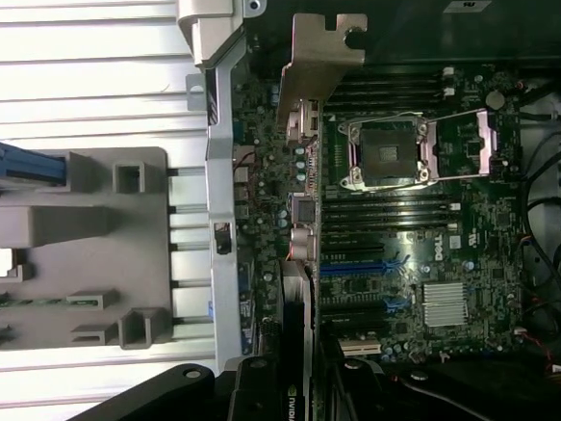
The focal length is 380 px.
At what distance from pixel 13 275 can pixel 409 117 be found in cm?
43.2

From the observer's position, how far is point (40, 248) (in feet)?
1.29

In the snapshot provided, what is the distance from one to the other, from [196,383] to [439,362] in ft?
1.21

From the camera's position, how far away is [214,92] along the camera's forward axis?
0.25 m

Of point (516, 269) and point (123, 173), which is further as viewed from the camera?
point (516, 269)

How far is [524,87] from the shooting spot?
37.9 cm

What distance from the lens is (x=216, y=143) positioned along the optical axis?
0.814 ft

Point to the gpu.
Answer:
(297, 282)

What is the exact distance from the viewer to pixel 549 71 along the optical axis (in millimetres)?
406

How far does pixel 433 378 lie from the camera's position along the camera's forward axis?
9.7 cm

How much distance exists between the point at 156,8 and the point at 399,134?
0.943 feet

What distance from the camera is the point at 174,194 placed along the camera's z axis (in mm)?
404

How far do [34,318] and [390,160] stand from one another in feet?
1.33

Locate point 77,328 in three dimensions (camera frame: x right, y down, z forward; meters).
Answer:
(-0.209, 0.121, 0.385)

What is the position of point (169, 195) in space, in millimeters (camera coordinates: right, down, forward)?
(-118, -16, 404)

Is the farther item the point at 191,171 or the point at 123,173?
the point at 191,171

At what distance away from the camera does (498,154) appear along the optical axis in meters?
0.39
